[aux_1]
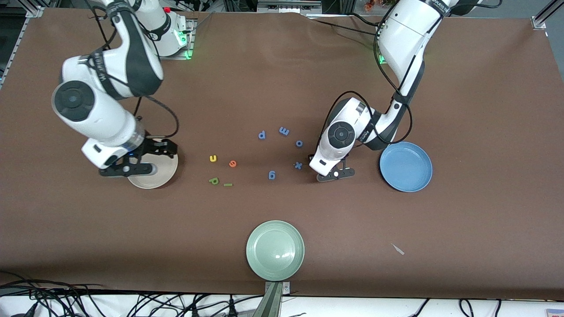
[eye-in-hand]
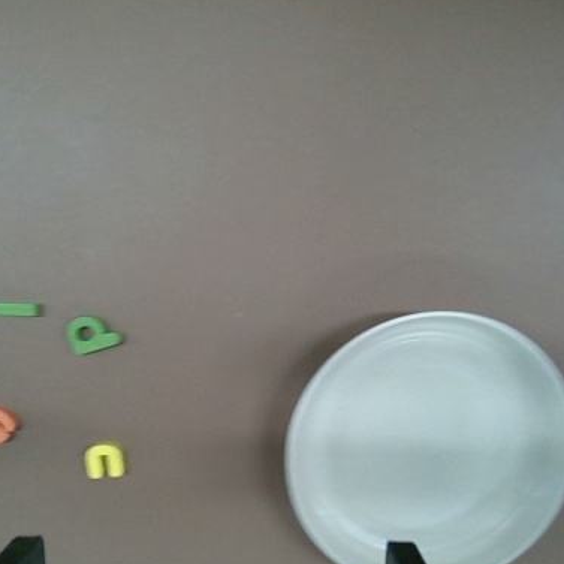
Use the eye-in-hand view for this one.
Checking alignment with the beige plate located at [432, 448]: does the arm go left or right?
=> Right
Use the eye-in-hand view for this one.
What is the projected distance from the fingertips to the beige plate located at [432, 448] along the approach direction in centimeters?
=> ~24.1 cm
